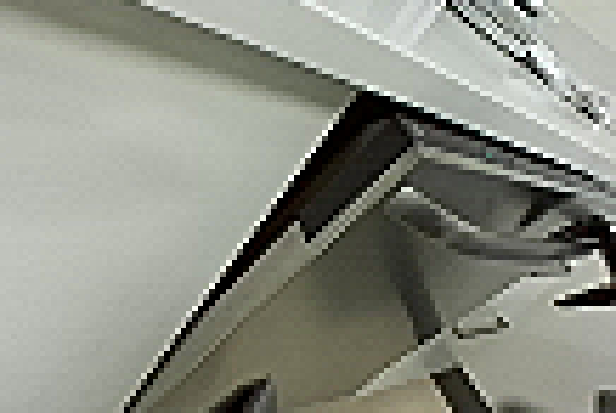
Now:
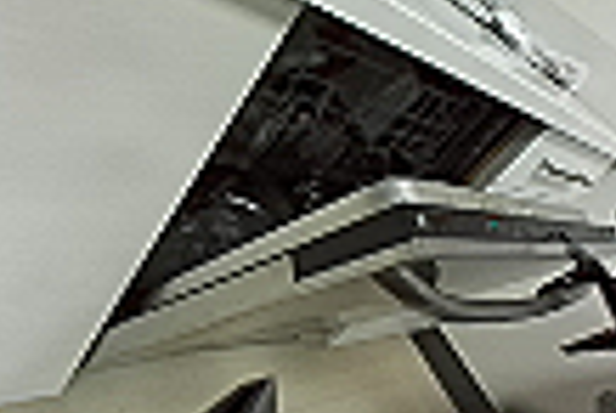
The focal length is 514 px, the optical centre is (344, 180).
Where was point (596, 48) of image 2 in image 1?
out of view
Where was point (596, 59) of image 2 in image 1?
out of view
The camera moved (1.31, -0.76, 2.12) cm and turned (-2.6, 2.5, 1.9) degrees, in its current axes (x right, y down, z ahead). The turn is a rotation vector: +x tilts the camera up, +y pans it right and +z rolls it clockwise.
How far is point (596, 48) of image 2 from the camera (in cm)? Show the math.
Same point in image 1: out of view, so can't triangulate
Depth ≈ 134.2 cm
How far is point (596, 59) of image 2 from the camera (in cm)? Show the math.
Same point in image 1: out of view, so can't triangulate
Depth ≈ 134.0 cm
